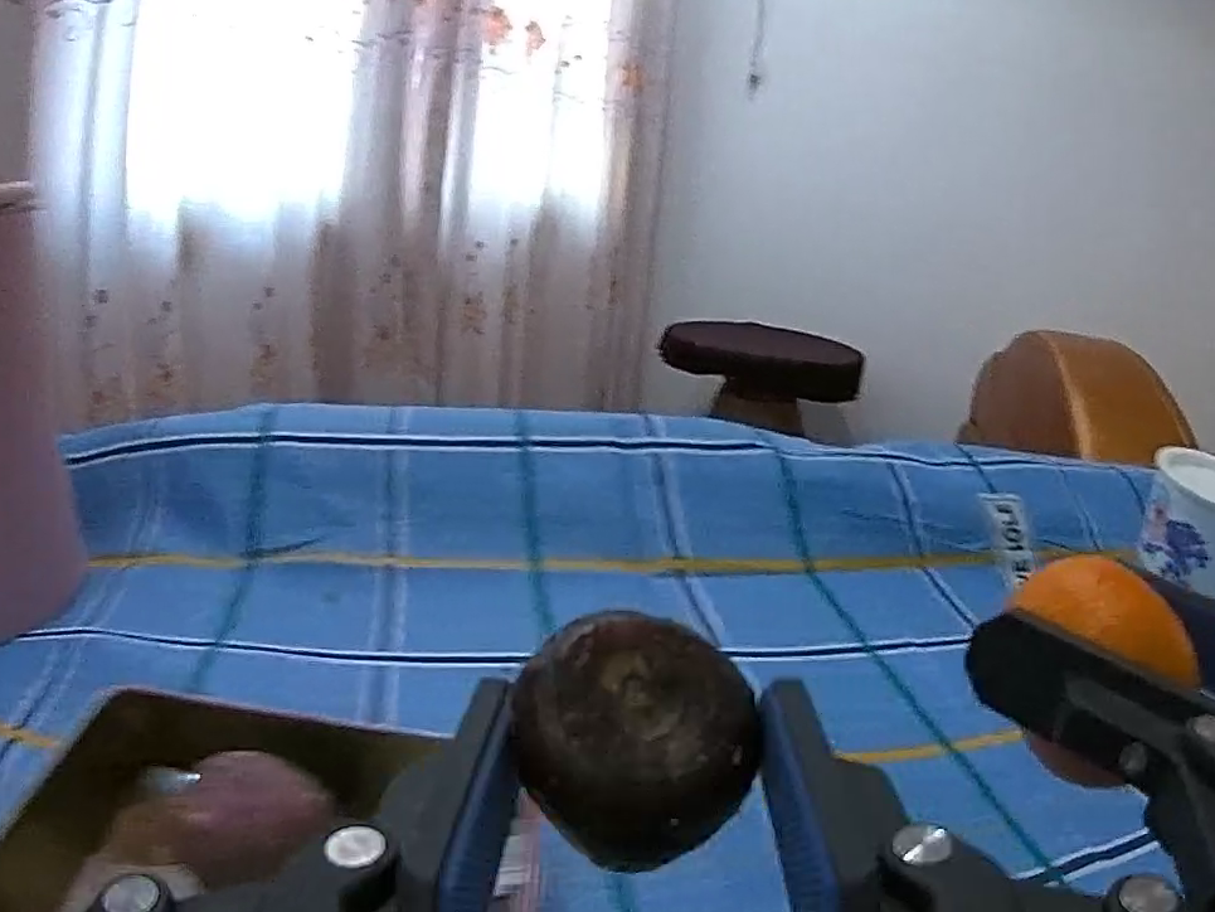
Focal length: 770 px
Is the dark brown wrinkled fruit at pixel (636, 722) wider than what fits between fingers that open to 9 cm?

no

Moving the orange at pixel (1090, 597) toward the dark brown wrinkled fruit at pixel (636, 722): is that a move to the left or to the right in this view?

left

